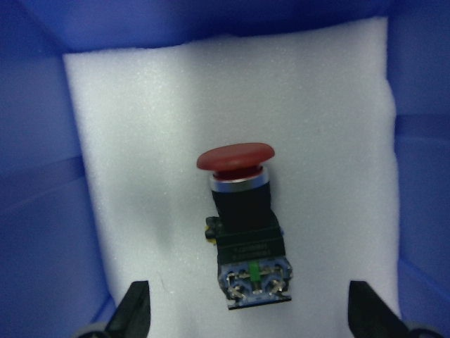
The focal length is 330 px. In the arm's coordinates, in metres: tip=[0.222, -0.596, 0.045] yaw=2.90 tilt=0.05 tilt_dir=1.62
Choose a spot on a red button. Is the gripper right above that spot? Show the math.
Red button: pixel (235, 161)
Where the gripper would land: (249, 272)
Gap right in the picture ≈ -0.008 m
Gap up in the picture ≈ 0.061 m
Picture right, in the arm's axes = (cos(yaw), sin(yaw)) = (cos(2.90), sin(2.90)) = (-0.971, 0.239)
Picture up, in the arm's axes = (-sin(yaw), cos(yaw)) = (-0.239, -0.971)
Move = gap right × picture right + gap up × picture up = -0.008 × (-0.971, 0.239) + 0.061 × (-0.239, -0.971) = (-0.007, -0.061) m
Target = tip + move = (0.222, -0.596) + (-0.007, -0.061) = (0.215, -0.657) m
Length of the move = √((-0.007)² + (-0.061)²) = 0.061 m
Lined up (within 0.02 m)? 0.061 ≥ 0.02, so no
